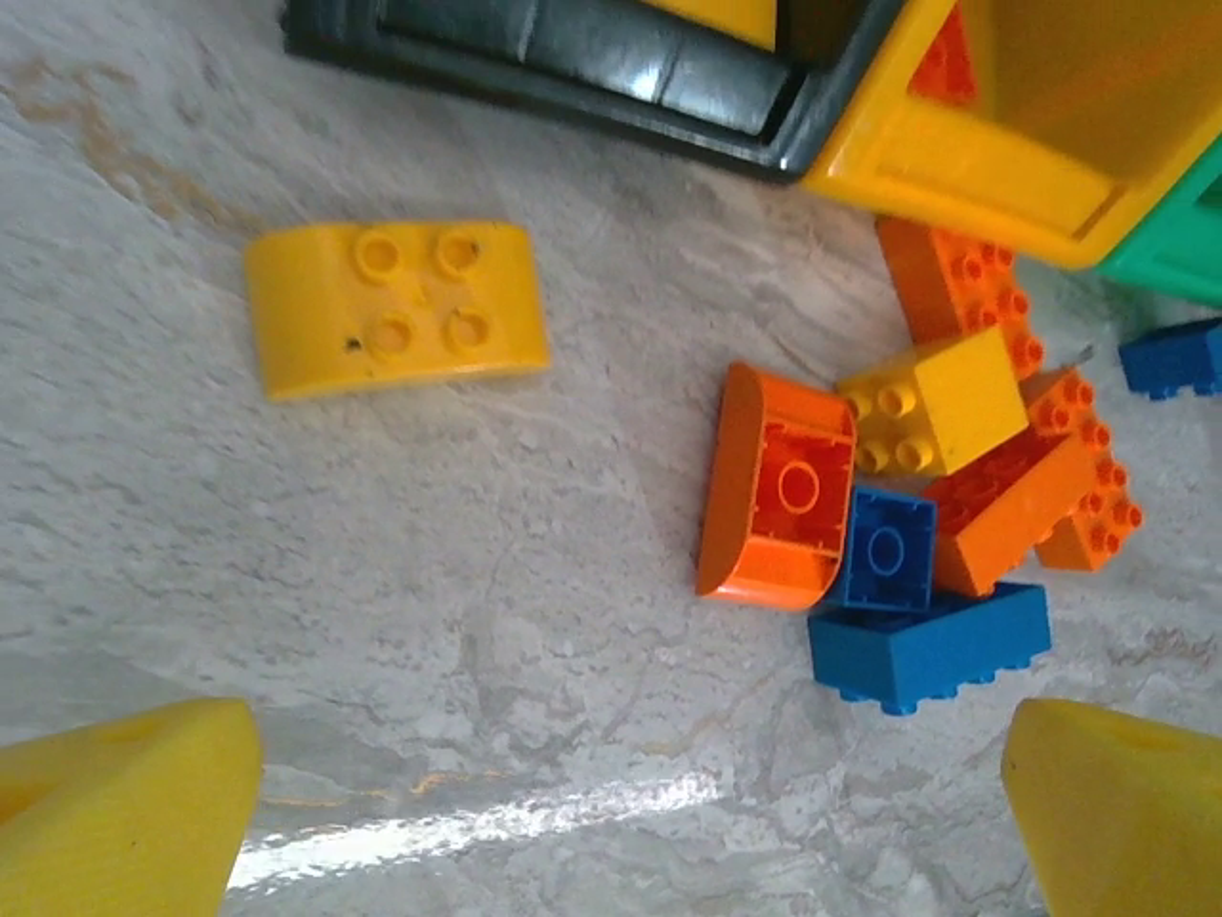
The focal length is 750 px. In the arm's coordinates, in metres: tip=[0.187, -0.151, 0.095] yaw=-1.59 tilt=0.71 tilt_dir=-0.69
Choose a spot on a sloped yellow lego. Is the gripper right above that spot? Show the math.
Sloped yellow lego: pixel (392, 304)
Where the gripper would land: (450, 643)
Gap right in the picture: about -0.018 m
Gap up in the picture: about 0.071 m
Picture right, in the arm's axes = (cos(yaw), sin(yaw)) = (cos(-1.59), sin(-1.59)) = (-0.019, -1.000)
Picture up, in the arm's axes = (-sin(yaw), cos(yaw)) = (1.000, -0.019)
Move = gap right * picture right + gap up * picture up = -0.018 * (-0.019, -1.000) + 0.071 * (1.000, -0.019) = (0.071, 0.017) m
Goal = tip + move = (0.187, -0.151) + (0.071, 0.017) = (0.258, -0.134) m
Length of the move = sqrt(0.071^2 + 0.017^2) = 0.073 m
Lined up (within 0.02 m)? 0.073 >= 0.02, so no
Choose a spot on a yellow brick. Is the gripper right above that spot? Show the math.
Yellow brick: pixel (944, 402)
Where the gripper would land: (450, 643)
Gap right in the picture: about 0.126 m
Gap up in the picture: about 0.059 m
Picture right, in the arm's axes = (cos(yaw), sin(yaw)) = (cos(-1.59), sin(-1.59)) = (-0.019, -1.000)
Picture up, in the arm's axes = (-sin(yaw), cos(yaw)) = (1.000, -0.019)
Move = gap right * picture right + gap up * picture up = 0.126 * (-0.019, -1.000) + 0.059 * (1.000, -0.019) = (0.057, -0.127) m
Goal = tip + move = (0.187, -0.151) + (0.057, -0.127) = (0.244, -0.278) m
Length of the move = sqrt(0.057^2 + (-0.127)^2) = 0.139 m
Lined up (within 0.02 m)? 0.139 >= 0.02, so no
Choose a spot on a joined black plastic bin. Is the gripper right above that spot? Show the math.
Joined black plastic bin: pixel (631, 67)
Where the gripper would land: (450, 643)
Gap right in the picture: about 0.027 m
Gap up in the picture: about 0.124 m
Picture right, in the arm's axes = (cos(yaw), sin(yaw)) = (cos(-1.59), sin(-1.59)) = (-0.019, -1.000)
Picture up, in the arm's axes = (-sin(yaw), cos(yaw)) = (1.000, -0.019)
Move = gap right * picture right + gap up * picture up = 0.027 * (-0.019, -1.000) + 0.124 * (1.000, -0.019) = (0.123, -0.029) m
Goal = tip + move = (0.187, -0.151) + (0.123, -0.029) = (0.310, -0.180) m
Length of the move = sqrt(0.123^2 + (-0.029)^2) = 0.126 m
Lined up (within 0.02 m)? 0.126 >= 0.02, so no
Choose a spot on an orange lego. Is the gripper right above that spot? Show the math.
Orange lego: pixel (787, 434)
Where the gripper would land: (450, 643)
Gap right in the picture: about 0.080 m
Gap up in the picture: about 0.050 m
Picture right, in the arm's axes = (cos(yaw), sin(yaw)) = (cos(-1.59), sin(-1.59)) = (-0.019, -1.000)
Picture up, in the arm's axes = (-sin(yaw), cos(yaw)) = (1.000, -0.019)
Move = gap right * picture right + gap up * picture up = 0.080 * (-0.019, -1.000) + 0.050 * (1.000, -0.019) = (0.048, -0.081) m
Goal = tip + move = (0.187, -0.151) + (0.048, -0.081) = (0.235, -0.232) m
Length of the move = sqrt(0.048^2 + (-0.081)^2) = 0.094 m
Lined up (within 0.02 m)? 0.094 >= 0.02, so no
